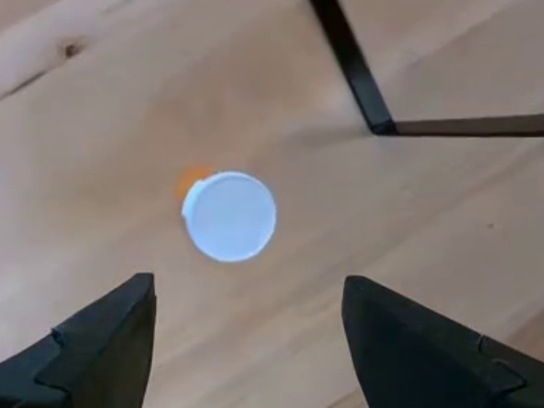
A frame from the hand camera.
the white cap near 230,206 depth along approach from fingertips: 3.1 cm
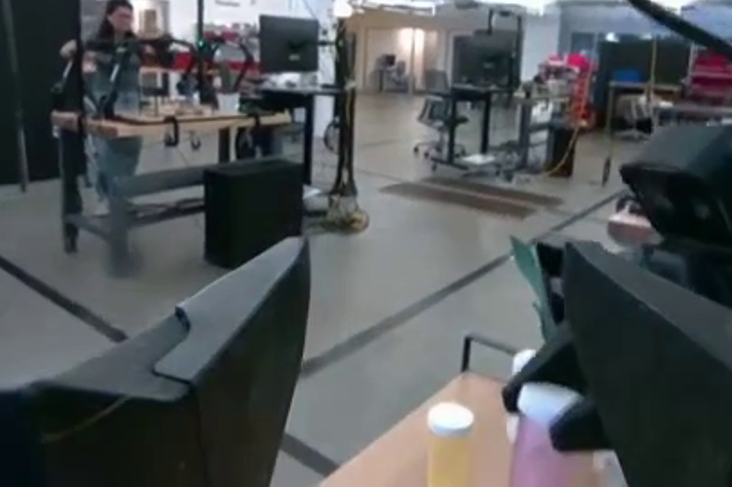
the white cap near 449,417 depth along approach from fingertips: 18.0 cm
